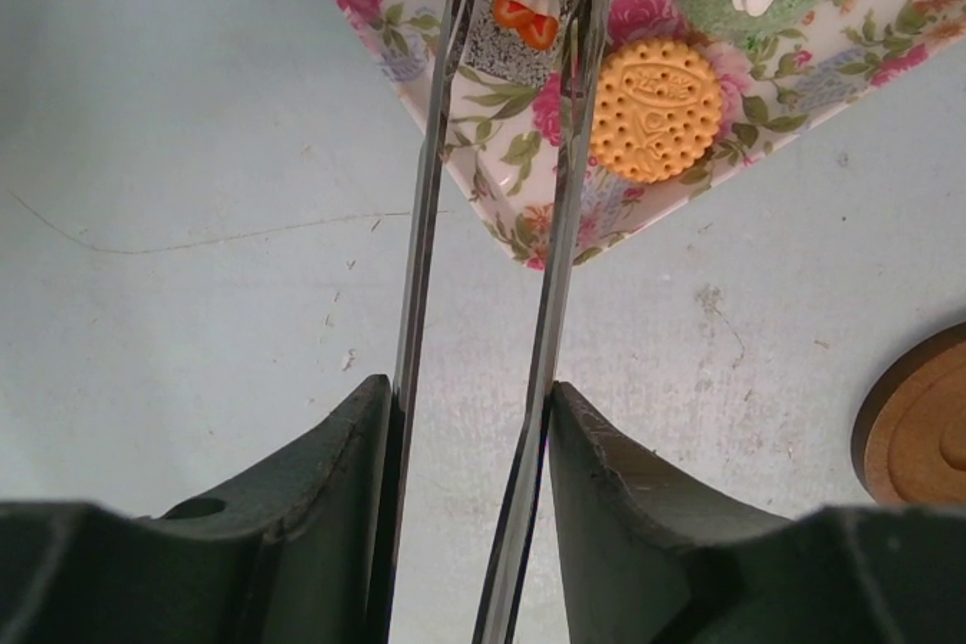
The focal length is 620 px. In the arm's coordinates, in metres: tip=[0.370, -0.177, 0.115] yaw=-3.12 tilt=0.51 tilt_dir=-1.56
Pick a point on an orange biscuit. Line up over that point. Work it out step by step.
Orange biscuit: pixel (654, 108)
Where the gripper would land: (473, 267)
Gap right in the image ≈ 0.062 m
Gap up in the image ≈ 0.062 m
Image right, in the arm's axes = (cos(yaw), sin(yaw)) = (cos(-3.12), sin(-3.12)) = (-1.000, -0.022)
Image up, in the arm's axes = (-sin(yaw), cos(yaw)) = (0.022, -1.000)
Move = gap right × image right + gap up × image up = 0.062 × (-1.000, -0.022) + 0.062 × (0.022, -1.000) = (-0.061, -0.063) m
Target = tip + move = (0.370, -0.177) + (-0.061, -0.063) = (0.309, -0.240) m
Distance to move = √((-0.061)² + (-0.063)²) = 0.088 m
Lined up before moving (within 0.02 m)? 0.088 ≥ 0.02, so no
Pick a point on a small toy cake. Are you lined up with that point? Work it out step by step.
Small toy cake: pixel (523, 17)
Where the gripper would land: (473, 267)
Gap right in the image ≈ 0.014 m
Gap up in the image ≈ 0.087 m
Image right, in the arm's axes = (cos(yaw), sin(yaw)) = (cos(-3.12), sin(-3.12)) = (-1.000, -0.022)
Image up, in the arm's axes = (-sin(yaw), cos(yaw)) = (0.022, -1.000)
Move = gap right × image right + gap up × image up = 0.014 × (-1.000, -0.022) + 0.087 × (0.022, -1.000) = (-0.012, -0.087) m
Target = tip + move = (0.370, -0.177) + (-0.012, -0.087) = (0.358, -0.264) m
Distance to move = √((-0.012)² + (-0.087)²) = 0.088 m
Lined up (within 0.02 m)? 0.088 ≥ 0.02, so no
